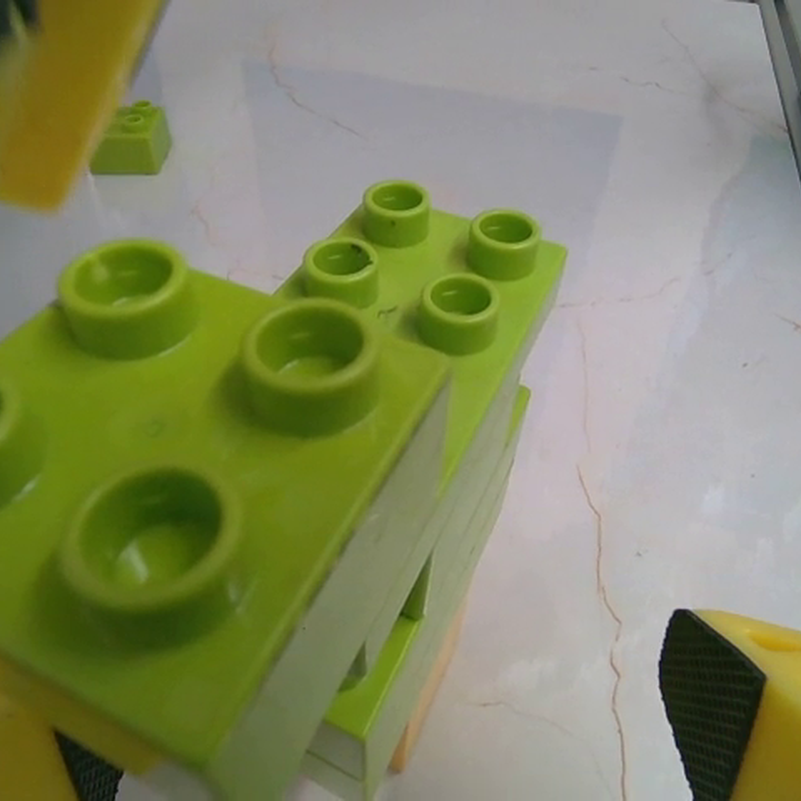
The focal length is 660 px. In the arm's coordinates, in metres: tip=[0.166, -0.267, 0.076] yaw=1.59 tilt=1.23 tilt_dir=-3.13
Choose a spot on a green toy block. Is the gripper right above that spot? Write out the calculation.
Green toy block: at (134, 149)
Spot straight below the gripper: (403, 643)
Offset right in the image ≈ -0.121 m
Offset up in the image ≈ 0.252 m
Image right, in the arm's axes = (cos(yaw), sin(yaw)) = (cos(1.59), sin(1.59)) = (-0.019, 1.000)
Image up, in the arm's axes = (-sin(yaw), cos(yaw)) = (-1.000, -0.019)
Move = offset right × image right + offset up × image up = -0.121 × (-0.019, 1.000) + 0.252 × (-1.000, -0.019) = (-0.250, -0.126) m
Target = tip + move = (0.166, -0.267) + (-0.250, -0.126) = (-0.084, -0.393) m
Distance to move = √((-0.250)² + (-0.126)²) = 0.280 m
Lined up (within 0.02 m)? 0.280 ≥ 0.02, so no
